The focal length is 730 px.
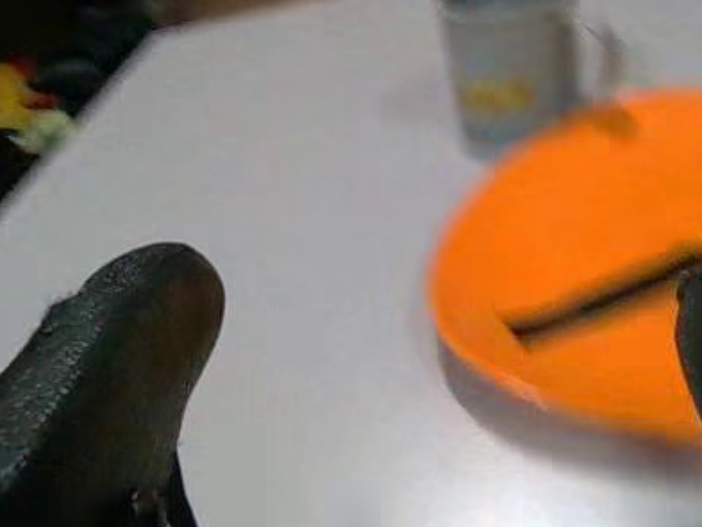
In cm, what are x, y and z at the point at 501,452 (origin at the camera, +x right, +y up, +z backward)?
(5.2, -6.5, -25.3)

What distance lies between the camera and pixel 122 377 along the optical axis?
0.240ft

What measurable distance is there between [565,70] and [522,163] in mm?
72

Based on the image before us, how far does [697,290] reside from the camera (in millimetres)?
95

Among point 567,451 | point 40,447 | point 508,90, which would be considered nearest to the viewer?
point 40,447

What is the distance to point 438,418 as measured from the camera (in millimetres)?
272

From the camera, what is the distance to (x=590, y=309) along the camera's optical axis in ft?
0.948

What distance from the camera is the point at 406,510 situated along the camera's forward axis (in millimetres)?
247

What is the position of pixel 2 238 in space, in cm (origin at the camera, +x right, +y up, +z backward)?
(-23.8, 1.7, -51.2)

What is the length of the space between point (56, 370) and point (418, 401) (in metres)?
0.224

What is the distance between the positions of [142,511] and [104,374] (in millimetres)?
17

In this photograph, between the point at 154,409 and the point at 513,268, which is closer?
the point at 154,409

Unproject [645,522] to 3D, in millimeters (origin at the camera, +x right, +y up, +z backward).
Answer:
(88, -78, -218)

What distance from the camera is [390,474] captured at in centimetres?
26.0

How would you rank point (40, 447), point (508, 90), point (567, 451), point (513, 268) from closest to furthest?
point (40, 447)
point (567, 451)
point (513, 268)
point (508, 90)

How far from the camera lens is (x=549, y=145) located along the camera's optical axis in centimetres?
37.7

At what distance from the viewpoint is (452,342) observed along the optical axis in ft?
0.852

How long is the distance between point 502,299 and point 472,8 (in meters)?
0.217

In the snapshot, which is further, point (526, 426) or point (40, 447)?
point (526, 426)

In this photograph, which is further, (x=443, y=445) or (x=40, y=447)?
(x=443, y=445)

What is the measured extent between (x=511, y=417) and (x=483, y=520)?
0.042 m

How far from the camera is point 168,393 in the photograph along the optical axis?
86 mm
